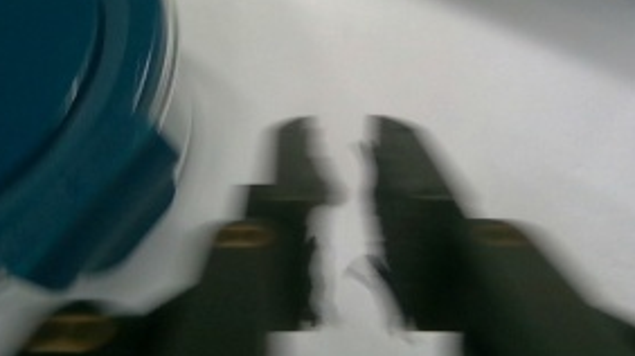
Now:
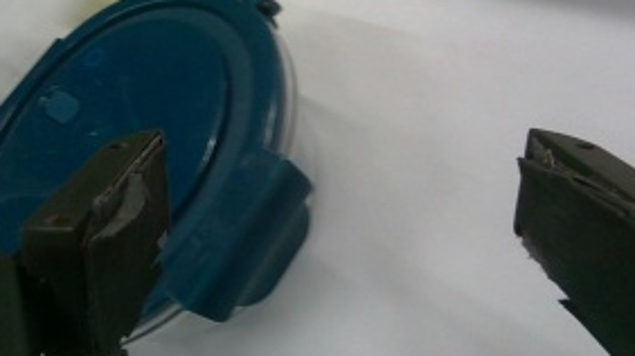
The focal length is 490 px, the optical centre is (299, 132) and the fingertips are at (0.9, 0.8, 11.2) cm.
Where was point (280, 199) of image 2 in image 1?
[139, 170]
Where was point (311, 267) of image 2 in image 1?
[174, 232]
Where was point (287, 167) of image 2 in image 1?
[151, 136]
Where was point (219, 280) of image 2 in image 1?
[60, 248]
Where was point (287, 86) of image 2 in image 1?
[166, 43]
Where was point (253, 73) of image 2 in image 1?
[130, 24]
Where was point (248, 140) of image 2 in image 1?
[115, 97]
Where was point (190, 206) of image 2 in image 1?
[36, 163]
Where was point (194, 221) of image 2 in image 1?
[38, 182]
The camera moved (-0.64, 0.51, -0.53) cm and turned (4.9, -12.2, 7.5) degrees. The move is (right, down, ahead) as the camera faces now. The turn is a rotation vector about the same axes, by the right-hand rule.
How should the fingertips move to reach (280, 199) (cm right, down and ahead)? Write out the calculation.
In image 1: (139, 170)
Lens distortion: small
Without the rotation = (139, 170) rotated by (-4.9, 12.2, -7.5) degrees = (256, 223)
Shift in x = 256 - 280 = -24 px
Pixels from centre = 256 - 299 = -43 px
Depth = (focal length × move right - pixels from centre × move ahead) / shift = (490 × (-0.64) - (-43) × (-0.53)) / (-24) = (-313.6 - 22.79) / (-24) = -336.39 / (-24) = 14.0 cm
Right of the camera = (x - centre x) × depth / focal length = (280 - 299) × 14.0 / 490 = -0.5 cm
Down from the camera = (y - centre y) × depth / focal length = (199 - 132) × 14.0 / 490 = 1.9 cm
Offset = (right, down, depth) - fingertips = (-0.5, 1.9, 14.0) - (0.9, 0.8, 11.2) = (-1.4, 1.1, 2.8) cm
Would the fingertips close on that exact spot? no
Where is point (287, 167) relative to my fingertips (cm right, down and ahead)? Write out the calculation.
In image 1: (151, 136)
Lens distortion: small
Without the rotation = (151, 136) rotated by (-4.9, 12.2, -7.5) degrees = (263, 189)
Shift in x = 263 - 287 = -24 px
Pixels from centre = 263 - 299 = -36 px
Depth = (focal length × move right - pixels from centre × move ahead) / shift = (490 × (-0.64) - (-36) × (-0.53)) / (-24) = (-313.6 - 19.08) / (-24) = -332.68 / (-24) = 13.9 cm
Right of the camera = (x - centre x) × depth / focal length = (287 - 299) × 13.9 / 490 = -0.3 cm
Down from the camera = (y - centre y) × depth / focal length = (167 - 132) × 13.9 / 490 = 1.0 cm
Offset = (right, down, depth) - fingertips = (-0.3, 1.0, 13.9) - (0.9, 0.8, 11.2) = (-1.2, 0.2, 2.7) cm
Would the fingertips close on that exact spot? no
